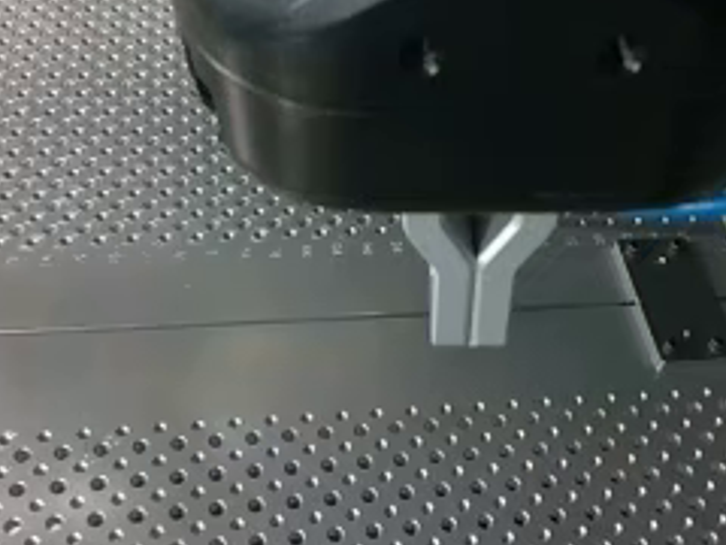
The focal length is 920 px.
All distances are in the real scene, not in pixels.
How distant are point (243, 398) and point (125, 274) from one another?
0.383 feet

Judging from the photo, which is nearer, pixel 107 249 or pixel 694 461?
pixel 694 461

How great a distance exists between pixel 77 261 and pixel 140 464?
0.150 metres

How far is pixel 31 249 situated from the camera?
0.581 meters

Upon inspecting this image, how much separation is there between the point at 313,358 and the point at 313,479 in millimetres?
78

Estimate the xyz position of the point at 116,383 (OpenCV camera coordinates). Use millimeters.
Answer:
(-139, 62, 523)

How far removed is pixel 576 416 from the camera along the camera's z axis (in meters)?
0.531

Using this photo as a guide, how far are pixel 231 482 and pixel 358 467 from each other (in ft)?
0.229

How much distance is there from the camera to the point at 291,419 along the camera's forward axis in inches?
20.33

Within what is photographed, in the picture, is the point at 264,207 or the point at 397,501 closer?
the point at 397,501

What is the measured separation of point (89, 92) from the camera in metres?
0.677

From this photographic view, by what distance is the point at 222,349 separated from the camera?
0.543 metres

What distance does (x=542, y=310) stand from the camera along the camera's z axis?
22.78 inches

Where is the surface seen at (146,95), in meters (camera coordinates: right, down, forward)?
(-0.157, -0.129, 0.680)

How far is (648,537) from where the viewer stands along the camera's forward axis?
48.6 cm

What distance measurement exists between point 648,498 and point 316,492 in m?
0.183

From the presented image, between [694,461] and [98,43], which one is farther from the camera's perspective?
[98,43]

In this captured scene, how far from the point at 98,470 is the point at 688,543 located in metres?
0.316

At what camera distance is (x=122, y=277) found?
0.572 meters

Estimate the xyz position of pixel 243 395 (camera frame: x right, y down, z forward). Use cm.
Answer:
(-6.8, 7.0, 52.4)

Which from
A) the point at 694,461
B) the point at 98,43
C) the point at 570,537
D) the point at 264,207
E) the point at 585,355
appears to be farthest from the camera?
the point at 98,43

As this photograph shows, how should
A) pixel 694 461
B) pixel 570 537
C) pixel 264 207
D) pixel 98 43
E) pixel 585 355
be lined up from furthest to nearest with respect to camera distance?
pixel 98 43 > pixel 264 207 > pixel 585 355 > pixel 694 461 > pixel 570 537

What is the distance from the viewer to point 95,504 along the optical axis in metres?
0.477
